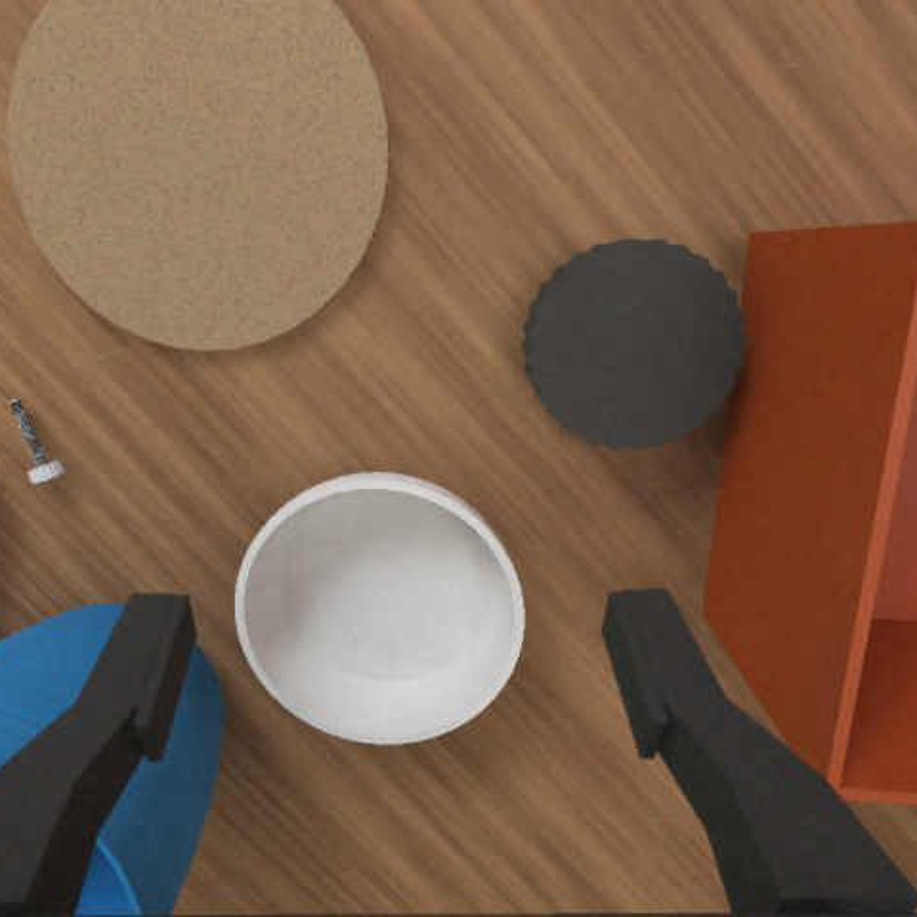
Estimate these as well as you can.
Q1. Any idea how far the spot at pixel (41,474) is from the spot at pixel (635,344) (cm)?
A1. 17.2 cm

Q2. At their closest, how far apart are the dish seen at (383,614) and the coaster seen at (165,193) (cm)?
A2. 4.3 cm

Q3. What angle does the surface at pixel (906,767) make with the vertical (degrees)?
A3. 0°

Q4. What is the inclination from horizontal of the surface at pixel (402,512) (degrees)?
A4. 0°

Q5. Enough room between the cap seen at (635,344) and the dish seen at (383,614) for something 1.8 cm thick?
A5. Yes

